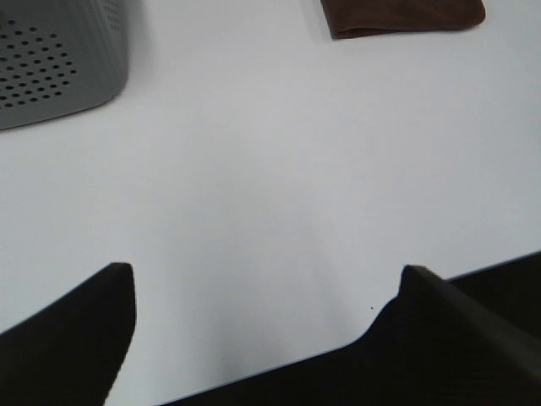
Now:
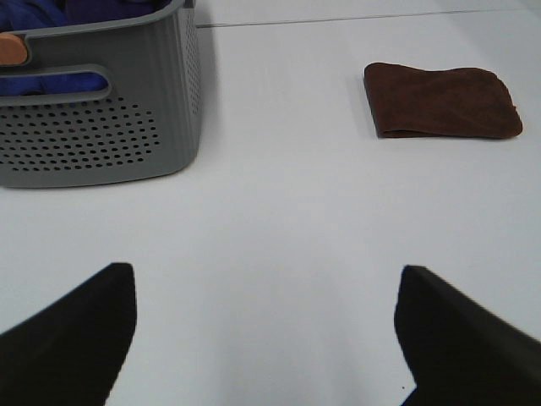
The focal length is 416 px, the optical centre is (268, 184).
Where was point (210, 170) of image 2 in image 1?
[145, 96]
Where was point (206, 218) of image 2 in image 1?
[149, 154]
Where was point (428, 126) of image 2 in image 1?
[386, 21]
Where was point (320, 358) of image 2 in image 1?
[287, 289]
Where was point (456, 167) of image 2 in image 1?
[417, 67]
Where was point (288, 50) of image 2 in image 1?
out of view
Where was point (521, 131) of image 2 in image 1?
[483, 18]
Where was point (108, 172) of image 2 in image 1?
[21, 112]
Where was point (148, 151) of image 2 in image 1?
[65, 83]
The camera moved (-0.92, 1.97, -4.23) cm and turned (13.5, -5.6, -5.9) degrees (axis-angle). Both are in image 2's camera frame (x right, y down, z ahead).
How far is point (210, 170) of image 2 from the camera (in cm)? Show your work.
Match in image 1: (145, 96)
Lens distortion: small
Corrected for the turn = (145, 96) rotated by (-13.5, 5.6, 5.9) degrees = (195, 187)
Parallax in y = 187 - 170 = 17 px
Pixels from centre = 187 - 184 = 3 px
Depth = (focal length · move down - pixels from centre · move ahead) / parallax = (416 · 1.97 - 3 · (-4.23)) / 17 = (819.52 - (-12.69)) / 17 = 832.21 / 17 = 49.0 cm
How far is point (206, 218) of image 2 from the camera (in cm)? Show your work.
Match in image 1: (149, 154)
Lens distortion: small
Corrected for the turn = (149, 154) rotated by (-13.5, 5.6, 5.9) degrees = (190, 242)
Parallax in y = 242 - 218 = 24 px
Pixels from centre = 242 - 184 = 58 px
Depth = (focal length · move down - pixels from centre · move ahead) / parallax = (416 · 1.97 - 58 · (-4.23)) / 24 = (819.52 - (-245.34)) / 24 = 1064.86 / 24 = 44.4 cm
